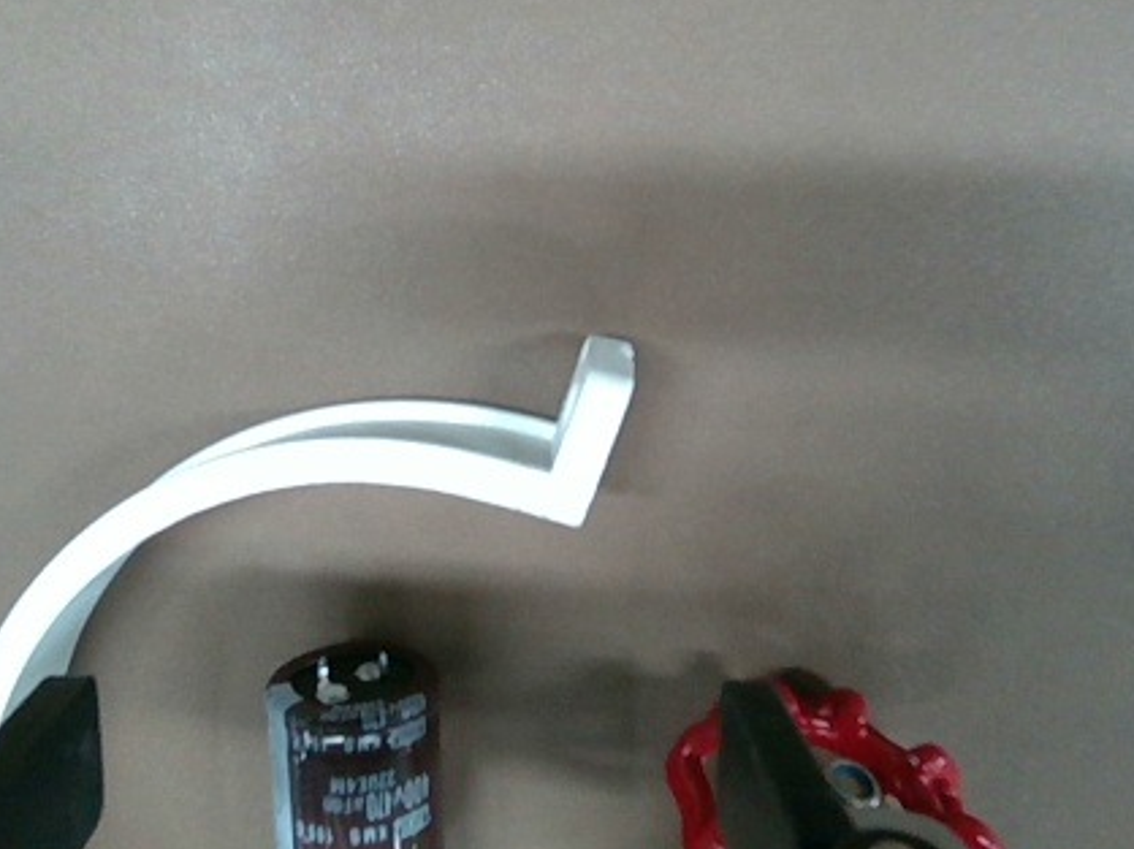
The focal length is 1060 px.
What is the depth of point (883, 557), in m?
0.185
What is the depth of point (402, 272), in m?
0.187
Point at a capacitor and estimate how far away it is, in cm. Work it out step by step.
Position in the image: (356, 801)
Edges: (274, 809), (439, 801)
Size in pixels = √((439 − 274)² + (809 − 801)²) = 165 px
Actual size ≈ 2.8 cm
Depth = focal length × actual size ÷ size in pixels = 1060 × 2.8 ÷ 165 = 18.0 cm
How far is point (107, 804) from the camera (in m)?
0.209
